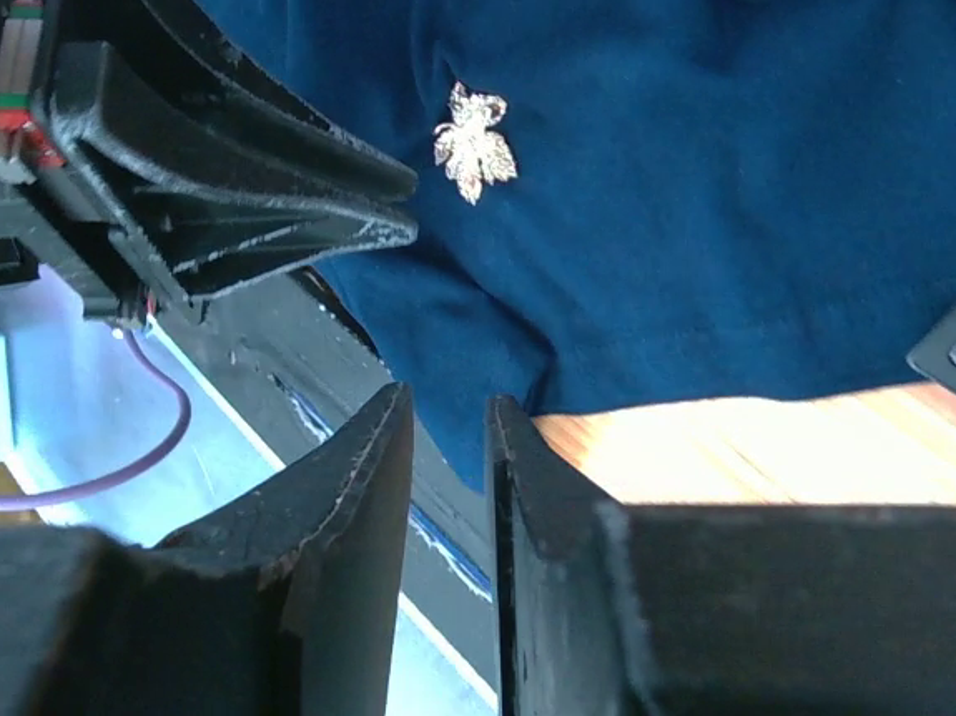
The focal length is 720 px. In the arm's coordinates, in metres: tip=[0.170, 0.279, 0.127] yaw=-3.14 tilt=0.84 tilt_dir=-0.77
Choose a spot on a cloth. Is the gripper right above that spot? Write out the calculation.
Cloth: at (817, 95)
Where the gripper would land: (668, 285)
Offset right in the image: about 0.039 m
Offset up in the image: about 0.059 m
Image right, in the arm's axes = (cos(yaw), sin(yaw)) = (cos(-3.14), sin(-3.14)) = (-1.000, -0.002)
Image up, in the arm's axes = (-sin(yaw), cos(yaw)) = (0.002, -1.000)
Move = offset right * image right + offset up * image up = 0.039 * (-1.000, -0.002) + 0.059 * (0.002, -1.000) = (-0.039, -0.059) m
New position = tip + move = (0.170, 0.279) + (-0.039, -0.059) = (0.131, 0.220) m
Length of the move = sqrt((-0.039)^2 + (-0.059)^2) = 0.071 m
Lined up (within 0.02 m)? 0.071 >= 0.02, so no
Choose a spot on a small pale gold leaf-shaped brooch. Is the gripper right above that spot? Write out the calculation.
Small pale gold leaf-shaped brooch: at (469, 148)
Where the gripper would land: (668, 285)
Offset right in the image: about -0.080 m
Offset up in the image: about 0.038 m
Image right, in the arm's axes = (cos(yaw), sin(yaw)) = (cos(-3.14), sin(-3.14)) = (-1.000, -0.002)
Image up, in the arm's axes = (-sin(yaw), cos(yaw)) = (0.002, -1.000)
Move = offset right * image right + offset up * image up = -0.080 * (-1.000, -0.002) + 0.038 * (0.002, -1.000) = (0.080, -0.038) m
New position = tip + move = (0.170, 0.279) + (0.080, -0.038) = (0.250, 0.241) m
Length of the move = sqrt(0.080^2 + (-0.038)^2) = 0.089 m
Lined up (within 0.02 m)? 0.089 >= 0.02, so no
